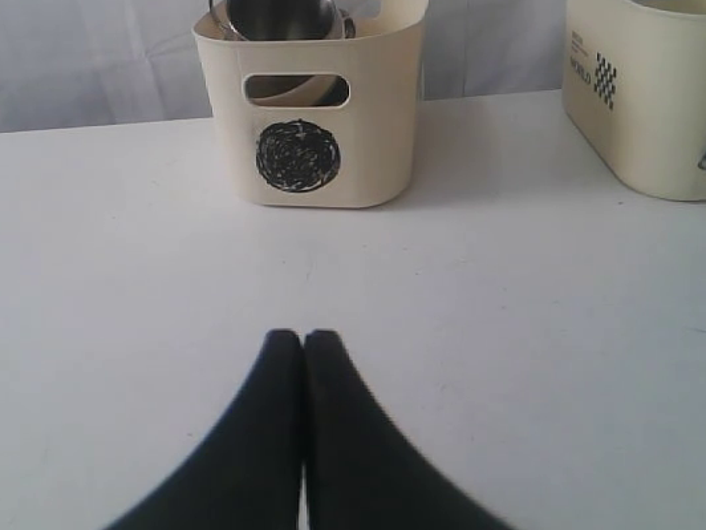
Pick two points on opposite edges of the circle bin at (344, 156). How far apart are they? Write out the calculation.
Actual size ≈ 15.7 cm
Opposite edges: (207, 87), (417, 87)
Apparent size = 417 − 207 = 210 px
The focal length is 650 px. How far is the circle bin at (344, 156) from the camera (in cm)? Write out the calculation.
Distance from the camera = focal length × actual size / apparent size = 650 × 15.7 / 210 = 48.6 cm
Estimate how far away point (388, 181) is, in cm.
51.3
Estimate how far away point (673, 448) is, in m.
0.310
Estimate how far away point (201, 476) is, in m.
0.072
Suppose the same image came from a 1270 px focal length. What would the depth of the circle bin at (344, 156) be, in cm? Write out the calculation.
Distance from the camera = focal length × actual size / apparent size = 1270 × 15.7 / 210 = 94.9 cm
